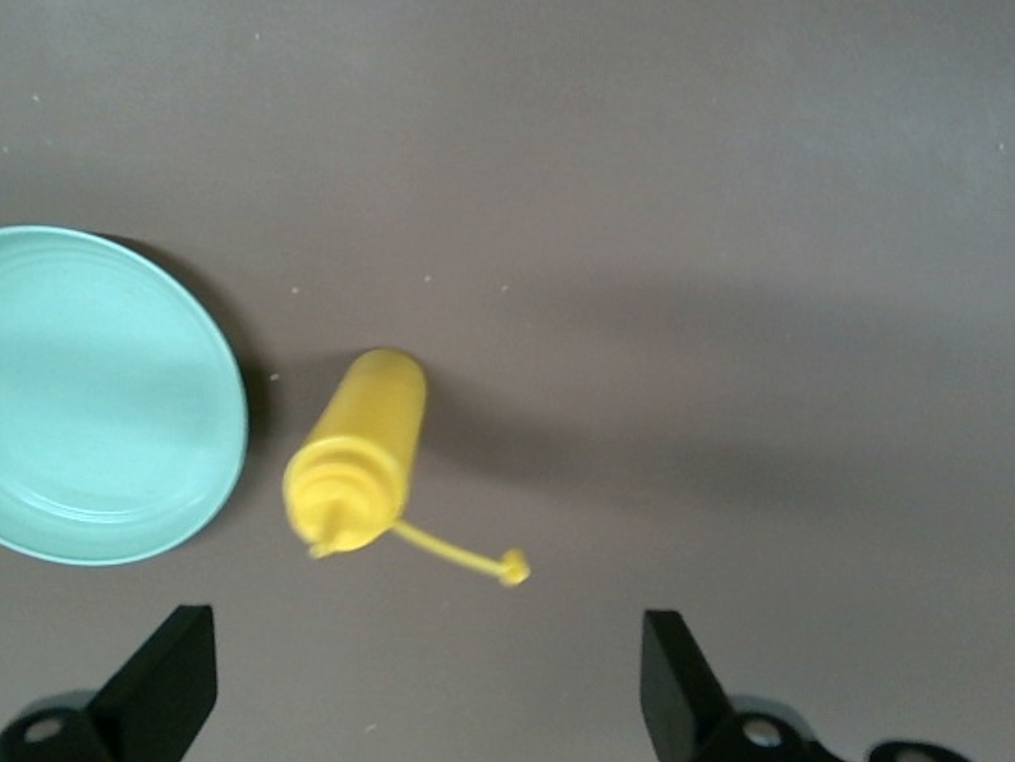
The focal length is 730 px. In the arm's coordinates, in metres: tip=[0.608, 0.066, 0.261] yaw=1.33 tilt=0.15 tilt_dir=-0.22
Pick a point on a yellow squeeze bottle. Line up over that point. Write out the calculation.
Yellow squeeze bottle: pixel (348, 480)
Where the gripper would land: (458, 344)
Gap right in the picture ≈ -0.039 m
Gap up in the picture ≈ -0.016 m
Picture right, in the arm's axes = (cos(yaw), sin(yaw)) = (cos(1.33), sin(1.33)) = (0.238, 0.971)
Picture up, in the arm's axes = (-sin(yaw), cos(yaw)) = (-0.971, 0.238)
Move = gap right × picture right + gap up × picture up = -0.039 × (0.238, 0.971) + (-0.016) × (-0.971, 0.238) = (0.006, -0.042) m
Goal = tip + move = (0.608, 0.066) + (0.006, -0.042) = (0.614, 0.024) m
Length of the move = √(0.006² + (-0.042)²) = 0.042 m
Lined up already (within 0.02 m)? 0.042 ≥ 0.02, so no
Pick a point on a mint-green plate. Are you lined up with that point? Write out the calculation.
Mint-green plate: pixel (62, 396)
Where the gripper would land: (458, 344)
Gap right in the picture ≈ -0.230 m
Gap up in the picture ≈ -0.028 m
Picture right, in the arm's axes = (cos(yaw), sin(yaw)) = (cos(1.33), sin(1.33)) = (0.238, 0.971)
Picture up, in the arm's axes = (-sin(yaw), cos(yaw)) = (-0.971, 0.238)
Move = gap right × picture right + gap up × picture up = -0.230 × (0.238, 0.971) + (-0.028) × (-0.971, 0.238) = (-0.028, -0.230) m
Goal = tip + move = (0.608, 0.066) + (-0.028, -0.230) = (0.580, -0.164) m
Length of the move = √((-0.028)² + (-0.230)²) = 0.232 m
Lined up (within 0.02 m)? 0.232 ≥ 0.02, so no
